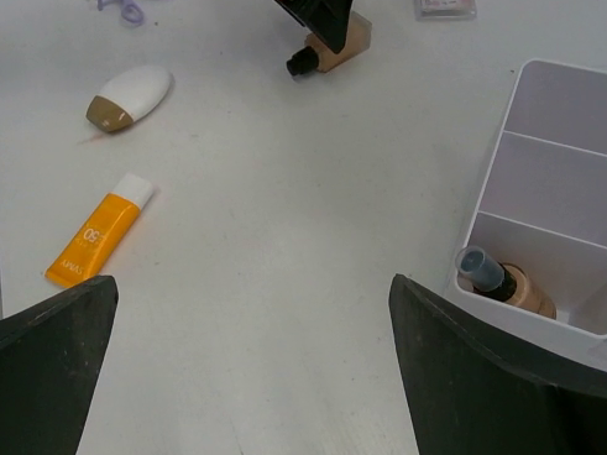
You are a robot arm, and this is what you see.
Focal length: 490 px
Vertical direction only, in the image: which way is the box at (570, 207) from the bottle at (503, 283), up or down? up
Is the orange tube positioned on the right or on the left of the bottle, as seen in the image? left
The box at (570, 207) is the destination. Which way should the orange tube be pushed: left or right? right
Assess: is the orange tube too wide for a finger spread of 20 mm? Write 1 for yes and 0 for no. 1
